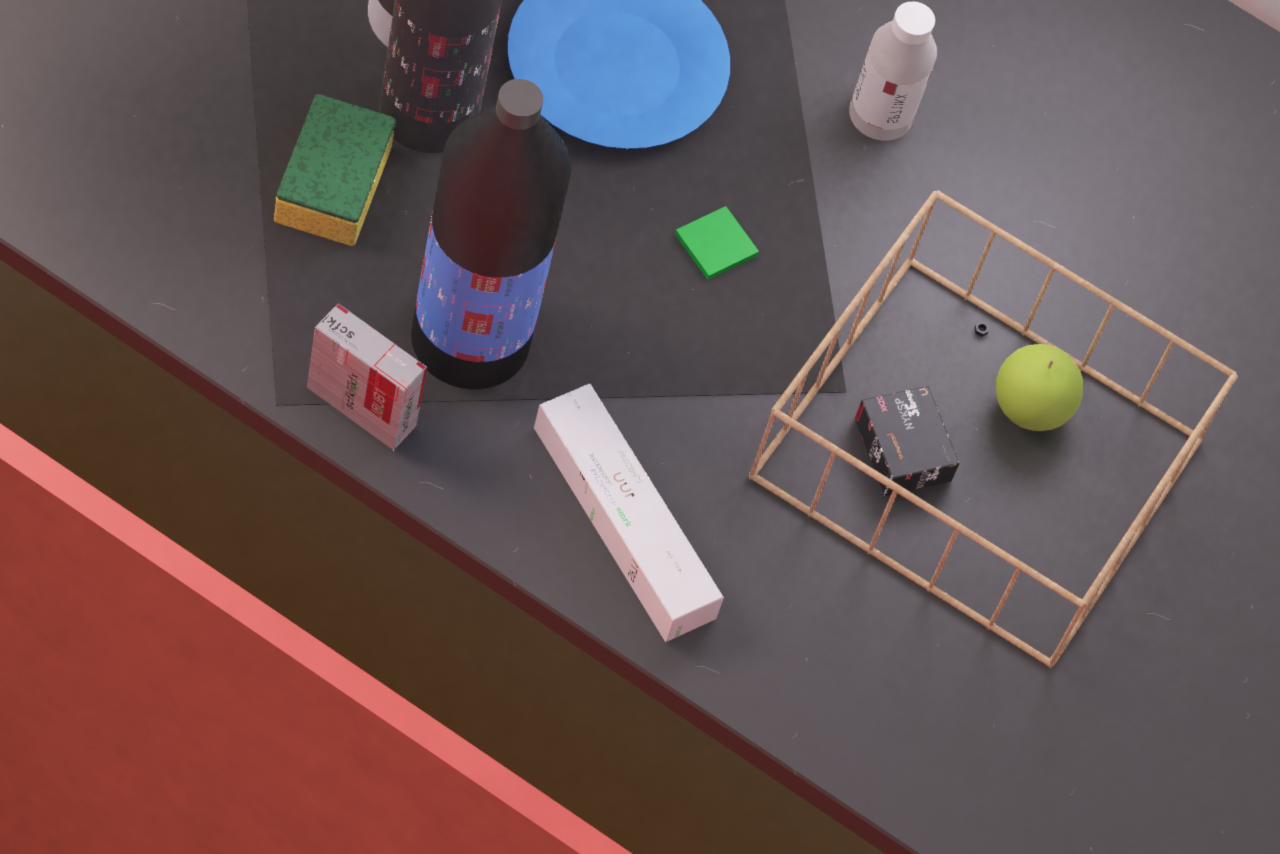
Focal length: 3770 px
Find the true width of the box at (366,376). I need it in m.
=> approx. 0.09 metres
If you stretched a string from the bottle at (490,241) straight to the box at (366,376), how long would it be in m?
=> approx. 0.15 metres
